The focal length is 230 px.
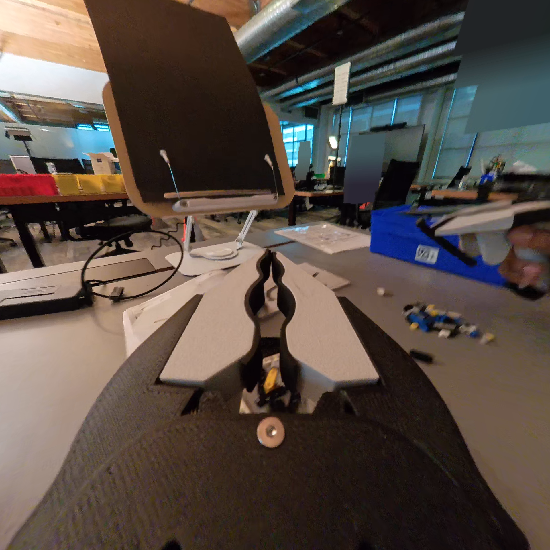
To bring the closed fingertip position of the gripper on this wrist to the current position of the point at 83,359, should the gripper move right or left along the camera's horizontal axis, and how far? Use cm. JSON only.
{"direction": "left", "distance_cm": 21.1}

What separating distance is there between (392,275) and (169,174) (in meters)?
0.462

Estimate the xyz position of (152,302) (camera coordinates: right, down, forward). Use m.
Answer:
(-0.185, 0.041, 0.349)

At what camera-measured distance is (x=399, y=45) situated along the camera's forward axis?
3.895 m

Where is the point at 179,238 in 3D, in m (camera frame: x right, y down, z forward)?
(-1.375, -0.527, 3.331)

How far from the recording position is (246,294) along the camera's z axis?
3.77 inches

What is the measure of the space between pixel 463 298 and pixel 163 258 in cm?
61.1

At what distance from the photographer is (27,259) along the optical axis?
2.513 meters

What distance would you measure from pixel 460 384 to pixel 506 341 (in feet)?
0.399

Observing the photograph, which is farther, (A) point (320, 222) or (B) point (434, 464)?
(A) point (320, 222)

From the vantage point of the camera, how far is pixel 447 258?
0.470 m

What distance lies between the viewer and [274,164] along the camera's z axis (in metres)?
0.511

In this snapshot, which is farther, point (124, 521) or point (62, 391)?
point (62, 391)

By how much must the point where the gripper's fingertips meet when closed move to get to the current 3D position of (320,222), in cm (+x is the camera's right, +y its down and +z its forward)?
(19.1, -20.8, 82.0)

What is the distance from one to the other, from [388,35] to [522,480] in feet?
19.685

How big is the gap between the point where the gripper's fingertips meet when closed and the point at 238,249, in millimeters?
474

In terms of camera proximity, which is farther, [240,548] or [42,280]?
[42,280]

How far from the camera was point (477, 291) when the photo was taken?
16.23 inches

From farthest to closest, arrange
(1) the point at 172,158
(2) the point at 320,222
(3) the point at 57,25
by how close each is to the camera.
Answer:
1. (3) the point at 57,25
2. (2) the point at 320,222
3. (1) the point at 172,158

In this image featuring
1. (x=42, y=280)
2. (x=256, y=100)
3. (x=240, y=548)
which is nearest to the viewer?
(x=240, y=548)

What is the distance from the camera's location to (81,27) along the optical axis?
166.81 inches

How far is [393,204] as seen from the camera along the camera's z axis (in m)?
2.529

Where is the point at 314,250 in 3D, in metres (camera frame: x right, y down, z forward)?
(0.106, -0.065, 0.619)

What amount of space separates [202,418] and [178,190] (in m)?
0.420

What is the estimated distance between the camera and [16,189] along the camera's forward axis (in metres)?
1.182

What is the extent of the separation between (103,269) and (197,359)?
1.775 feet

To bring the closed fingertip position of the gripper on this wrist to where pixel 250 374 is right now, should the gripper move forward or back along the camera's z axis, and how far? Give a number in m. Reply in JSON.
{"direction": "back", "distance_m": 0.080}
